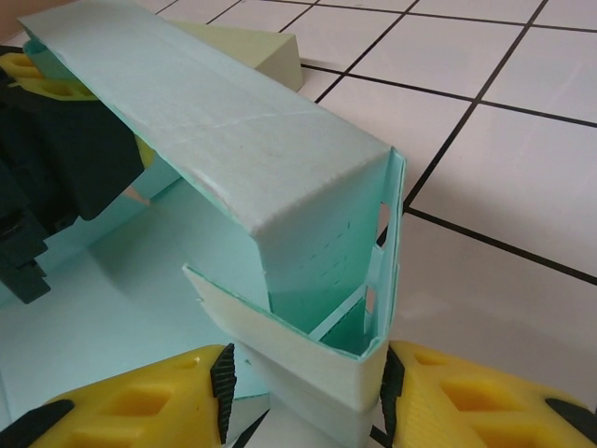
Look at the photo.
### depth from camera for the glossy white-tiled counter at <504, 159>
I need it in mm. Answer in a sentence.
The range from the camera to the glossy white-tiled counter at <504, 159> is 201 mm.

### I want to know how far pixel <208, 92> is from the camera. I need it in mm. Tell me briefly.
The picture puts pixel <208, 92> at a depth of 91 mm.

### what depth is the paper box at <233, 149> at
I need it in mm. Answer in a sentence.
The camera is separated from the paper box at <233, 149> by 76 mm.

